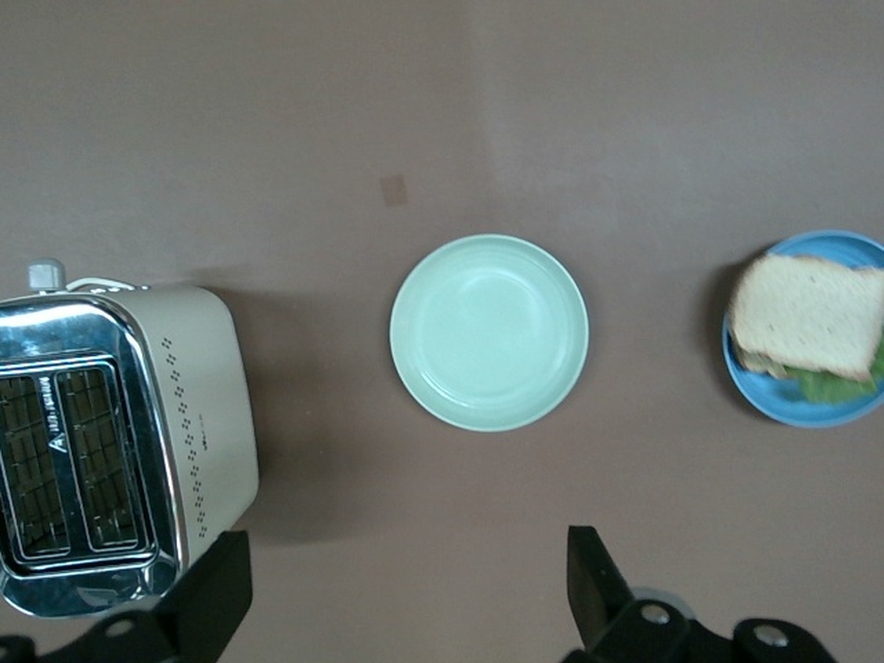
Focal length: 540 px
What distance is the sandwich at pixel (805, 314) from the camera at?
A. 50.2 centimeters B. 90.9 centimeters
A

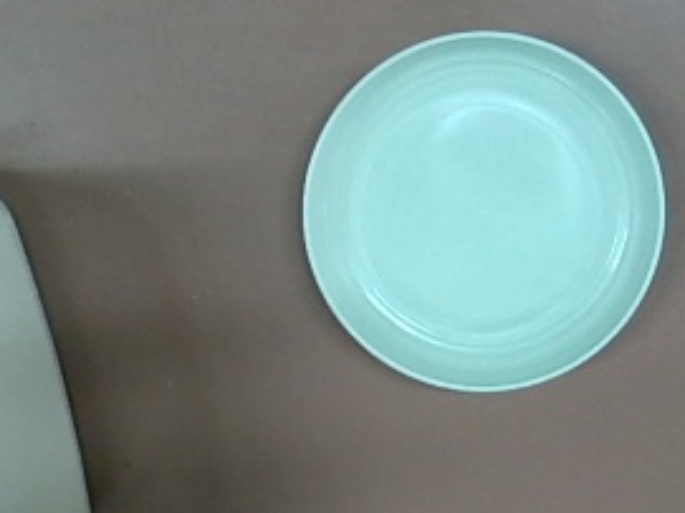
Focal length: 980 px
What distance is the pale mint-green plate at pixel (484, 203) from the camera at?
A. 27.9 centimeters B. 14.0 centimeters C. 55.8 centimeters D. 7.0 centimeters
C

